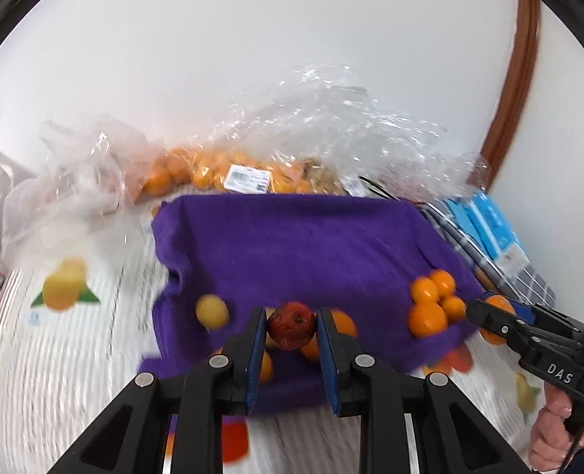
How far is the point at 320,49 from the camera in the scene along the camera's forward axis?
12.33 inches

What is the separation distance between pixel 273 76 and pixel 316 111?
9.1 centimetres

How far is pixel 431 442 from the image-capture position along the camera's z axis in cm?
4.2

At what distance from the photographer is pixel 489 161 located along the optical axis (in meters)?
0.509

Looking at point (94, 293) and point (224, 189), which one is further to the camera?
point (224, 189)

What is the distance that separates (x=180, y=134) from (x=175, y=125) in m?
0.017

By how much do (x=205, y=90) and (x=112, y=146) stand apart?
21.2 centimetres

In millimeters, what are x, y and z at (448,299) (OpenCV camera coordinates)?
(171, 65, 224)

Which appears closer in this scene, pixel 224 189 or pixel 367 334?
pixel 367 334

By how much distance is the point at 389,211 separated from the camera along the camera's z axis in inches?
13.30

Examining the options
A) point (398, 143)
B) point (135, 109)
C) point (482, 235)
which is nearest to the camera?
point (135, 109)

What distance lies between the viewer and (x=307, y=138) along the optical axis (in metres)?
0.369

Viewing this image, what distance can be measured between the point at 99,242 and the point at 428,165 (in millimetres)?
580

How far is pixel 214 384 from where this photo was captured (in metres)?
0.063

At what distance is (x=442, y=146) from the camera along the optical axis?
486mm

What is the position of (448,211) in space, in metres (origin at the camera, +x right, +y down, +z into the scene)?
(0.249, -0.043, 0.335)

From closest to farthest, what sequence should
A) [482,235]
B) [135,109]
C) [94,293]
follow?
1. [94,293]
2. [135,109]
3. [482,235]

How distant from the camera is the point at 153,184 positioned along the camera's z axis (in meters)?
0.278

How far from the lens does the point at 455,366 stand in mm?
188

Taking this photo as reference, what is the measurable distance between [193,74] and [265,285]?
325 millimetres

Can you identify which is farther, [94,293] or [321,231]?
[321,231]

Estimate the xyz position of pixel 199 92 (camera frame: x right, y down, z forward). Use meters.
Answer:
(-0.140, -0.224, 0.314)

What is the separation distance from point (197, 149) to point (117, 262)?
204 millimetres
